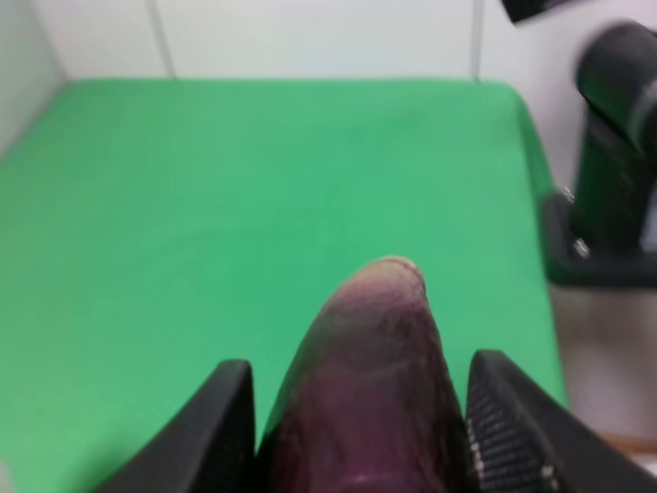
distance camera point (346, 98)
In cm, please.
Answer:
Somewhere near 59.3 centimetres.
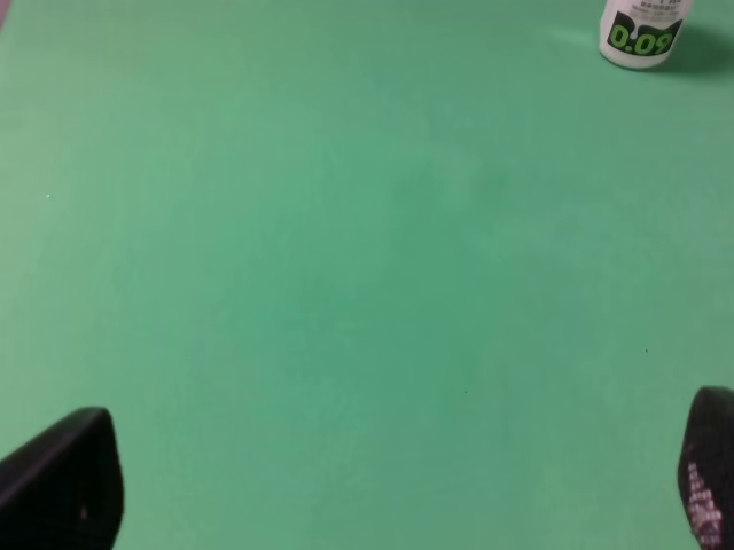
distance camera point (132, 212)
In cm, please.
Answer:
Somewhere near 38.2 centimetres.
